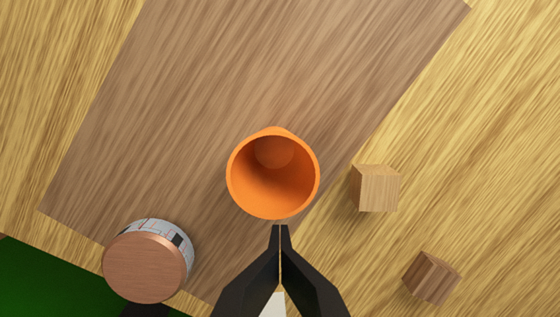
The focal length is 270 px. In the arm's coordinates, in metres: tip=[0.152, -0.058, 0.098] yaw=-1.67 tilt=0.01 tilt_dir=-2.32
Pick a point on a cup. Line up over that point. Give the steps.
Cup: at (273, 174)
Going straight down, the gripper lands at: (278, 183)
Offset right in the image ≈ -0.006 m
Offset up in the image ≈ 0.016 m
Image right, in the arm's axes = (cos(yaw), sin(yaw)) = (cos(-1.67), sin(-1.67)) = (-0.099, -0.995)
Image up, in the arm's axes = (-sin(yaw), cos(yaw)) = (0.995, -0.099)
Move = offset right * image right + offset up * image up = -0.006 * (-0.099, -0.995) + 0.016 * (0.995, -0.099) = (0.017, 0.004) m
Target = tip + move = (0.152, -0.058) + (0.017, 0.004) = (0.169, -0.054) m
Length of the move = sqrt(0.017^2 + 0.004^2) = 0.017 m
Lined up to begin with (within 0.02 m)? 0.017 < 0.02, so yes
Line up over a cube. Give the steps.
Cube: at (374, 187)
Going straight down, the gripper lands at: (278, 183)
Offset right in the image ≈ 0.088 m
Offset up in the image ≈ 0.008 m
Image right, in the arm's axes = (cos(yaw), sin(yaw)) = (cos(-1.67), sin(-1.67)) = (-0.099, -0.995)
Image up, in the arm's axes = (-sin(yaw), cos(yaw)) = (0.995, -0.099)
Move = offset right * image right + offset up * image up = 0.088 * (-0.099, -0.995) + 0.008 * (0.995, -0.099) = (-0.001, -0.088) m
Target = tip + move = (0.152, -0.058) + (-0.001, -0.088) = (0.151, -0.146) m
Length of the move = sqrt((-0.001)^2 + (-0.088)^2) = 0.088 m
Lined up to begin with (within 0.02 m)? 0.088 >= 0.02, so no
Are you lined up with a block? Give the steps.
Block: at (430, 279)
Going straight down, the gripper lands at: (278, 183)
Offset right in the image ≈ 0.160 m
Offset up in the image ≈ -0.101 m
Image right, in the arm's axes = (cos(yaw), sin(yaw)) = (cos(-1.67), sin(-1.67)) = (-0.099, -0.995)
Image up, in the arm's axes = (-sin(yaw), cos(yaw)) = (0.995, -0.099)
Move = offset right * image right + offset up * image up = 0.160 * (-0.099, -0.995) + (-0.101) * (0.995, -0.099) = (-0.116, -0.149) m
Target = tip + move = (0.152, -0.058) + (-0.116, -0.149) = (0.036, -0.207) m
Length of the move = sqrt((-0.116)^2 + (-0.149)^2) = 0.189 m
Lined up (within 0.02 m)? 0.189 >= 0.02, so no
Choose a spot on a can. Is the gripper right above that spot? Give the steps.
Can: at (148, 261)
Going straight down, the gripper lands at: (278, 183)
Offset right in the image ≈ -0.128 m
Offset up in the image ≈ -0.067 m
Image right, in the arm's axes = (cos(yaw), sin(yaw)) = (cos(-1.67), sin(-1.67)) = (-0.099, -0.995)
Image up, in the arm's axes = (-sin(yaw), cos(yaw)) = (0.995, -0.099)
Move = offset right * image right + offset up * image up = -0.128 * (-0.099, -0.995) + (-0.067) * (0.995, -0.099) = (-0.054, 0.134) m
Target = tip + move = (0.152, -0.058) + (-0.054, 0.134) = (0.098, 0.076) m
Length of the move = sqrt((-0.054)^2 + 0.134^2) = 0.144 m
Lined up (within 0.02 m)? 0.144 >= 0.02, so no
